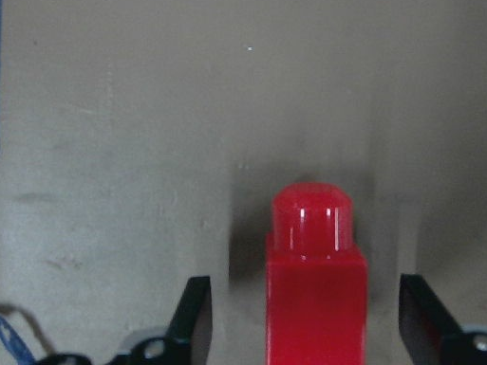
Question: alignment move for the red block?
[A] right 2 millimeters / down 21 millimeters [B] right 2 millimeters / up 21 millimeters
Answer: B

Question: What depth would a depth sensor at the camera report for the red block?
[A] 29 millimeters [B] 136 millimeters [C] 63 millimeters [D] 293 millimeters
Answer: B

